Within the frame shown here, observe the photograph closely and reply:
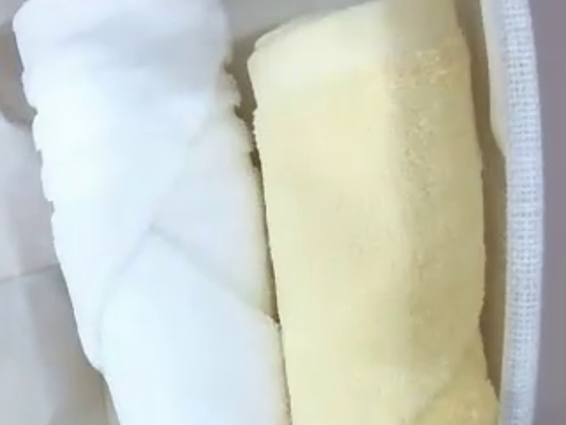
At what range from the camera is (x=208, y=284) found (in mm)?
237

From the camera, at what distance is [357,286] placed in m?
0.21

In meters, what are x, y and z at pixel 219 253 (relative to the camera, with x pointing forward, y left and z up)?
(0.238, 0.024, -0.015)

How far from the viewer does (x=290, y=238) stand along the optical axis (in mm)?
220

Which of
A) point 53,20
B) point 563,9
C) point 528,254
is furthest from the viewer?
point 563,9

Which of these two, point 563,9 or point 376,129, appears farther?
point 563,9

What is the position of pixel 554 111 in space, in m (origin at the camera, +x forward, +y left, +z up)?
(0.248, -0.113, 0.044)

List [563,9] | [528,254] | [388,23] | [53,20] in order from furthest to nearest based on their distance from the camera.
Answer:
[563,9] > [53,20] > [388,23] > [528,254]

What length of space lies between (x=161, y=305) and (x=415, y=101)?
11.8 centimetres

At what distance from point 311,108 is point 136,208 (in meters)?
0.07

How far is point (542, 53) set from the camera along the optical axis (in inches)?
9.67

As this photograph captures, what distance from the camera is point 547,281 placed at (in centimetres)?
26.0

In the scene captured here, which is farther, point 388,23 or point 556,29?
point 556,29

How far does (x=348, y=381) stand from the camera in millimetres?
216

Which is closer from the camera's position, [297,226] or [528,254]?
[528,254]

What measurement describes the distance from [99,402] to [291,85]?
196mm

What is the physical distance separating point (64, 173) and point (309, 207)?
0.305 feet

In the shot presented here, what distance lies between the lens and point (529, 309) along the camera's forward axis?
13.3cm

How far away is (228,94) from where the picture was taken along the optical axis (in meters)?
0.25

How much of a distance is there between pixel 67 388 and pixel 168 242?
4.22 inches

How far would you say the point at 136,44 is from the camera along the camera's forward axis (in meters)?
0.22

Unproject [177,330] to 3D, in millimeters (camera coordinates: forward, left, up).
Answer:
(235, 40, -44)
